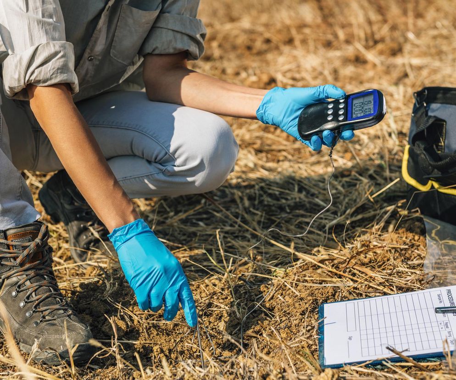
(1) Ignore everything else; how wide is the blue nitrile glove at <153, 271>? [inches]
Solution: 3.2 in
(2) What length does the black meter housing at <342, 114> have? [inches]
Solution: 5.9 in
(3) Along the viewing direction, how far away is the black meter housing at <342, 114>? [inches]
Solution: 48.0 in
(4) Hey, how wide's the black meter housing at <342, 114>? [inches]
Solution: 2.0 in
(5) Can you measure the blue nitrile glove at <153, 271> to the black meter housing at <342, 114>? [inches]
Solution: 16.0 in
